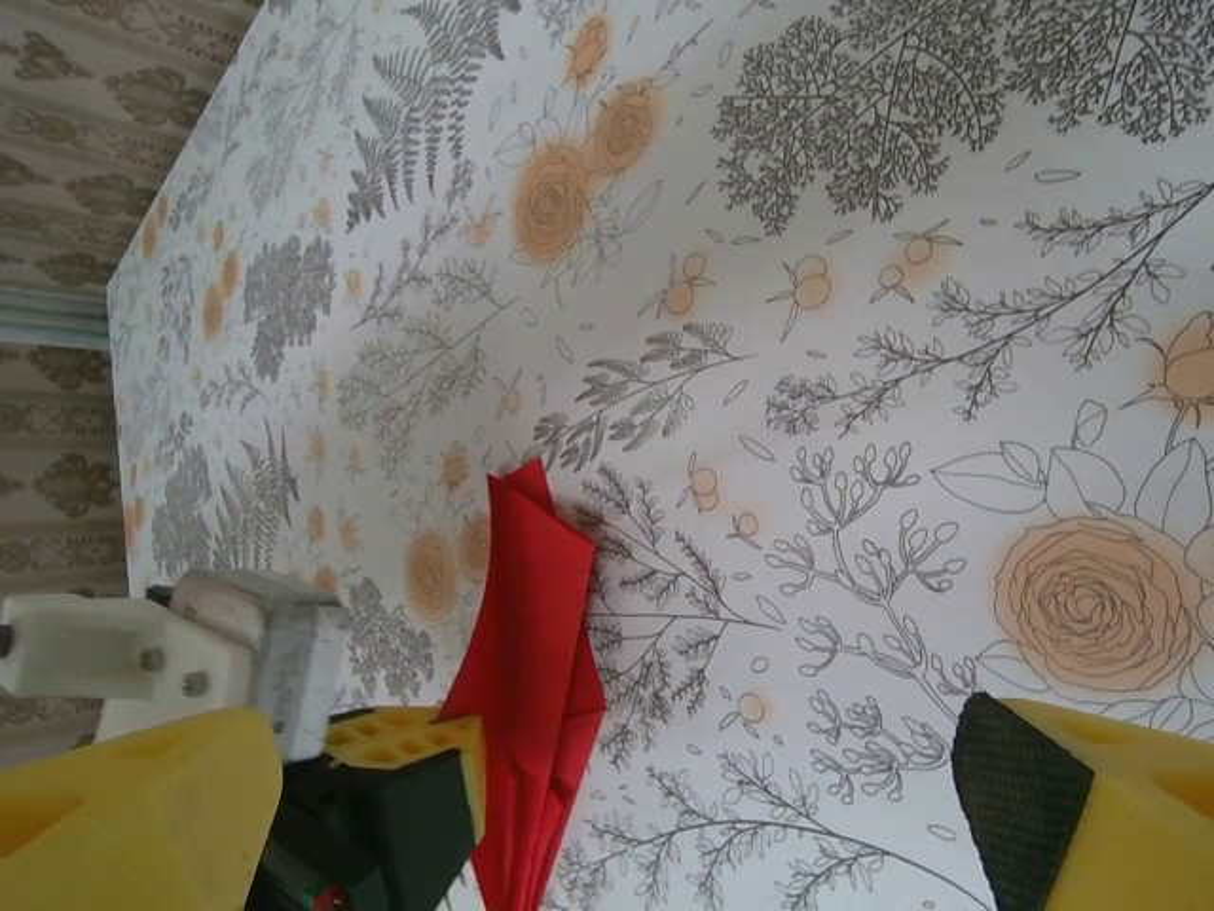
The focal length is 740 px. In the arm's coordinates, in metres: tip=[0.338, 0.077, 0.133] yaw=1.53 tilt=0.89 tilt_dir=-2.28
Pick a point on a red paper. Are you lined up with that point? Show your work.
Red paper: pixel (528, 678)
Going straight down, the gripper lands at: (964, 617)
Error right in the picture ≈ -0.155 m
Error up in the picture ≈ -0.035 m
Picture right, in the arm's axes = (cos(yaw), sin(yaw)) = (cos(1.53), sin(1.53)) = (0.041, 0.999)
Picture up, in the arm's axes = (-sin(yaw), cos(yaw)) = (-0.999, 0.041)
Move = error right × picture right + error up × picture up = -0.155 × (0.041, 0.999) + (-0.035) × (-0.999, 0.041) = (0.029, -0.156) m
Target = tip + move = (0.338, 0.077) + (0.029, -0.156) = (0.367, -0.079) m
Length of the move = √(0.029² + (-0.156)²) = 0.159 m
Lined up (within 0.02 m)? 0.159 ≥ 0.02, so no
